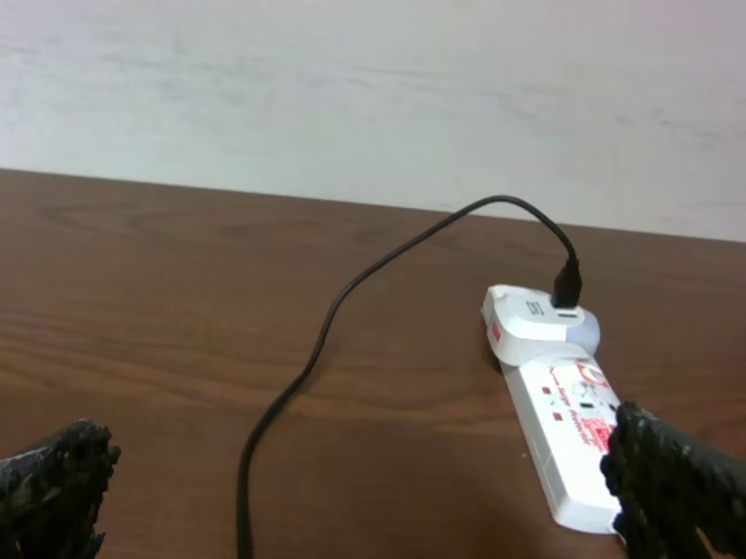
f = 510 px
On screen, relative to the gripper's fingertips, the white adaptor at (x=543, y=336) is higher.
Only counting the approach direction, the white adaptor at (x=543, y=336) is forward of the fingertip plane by 8.4 inches.
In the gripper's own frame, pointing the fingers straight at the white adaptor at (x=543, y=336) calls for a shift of 5.1 inches right and 4.0 inches down.
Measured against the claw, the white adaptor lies right.
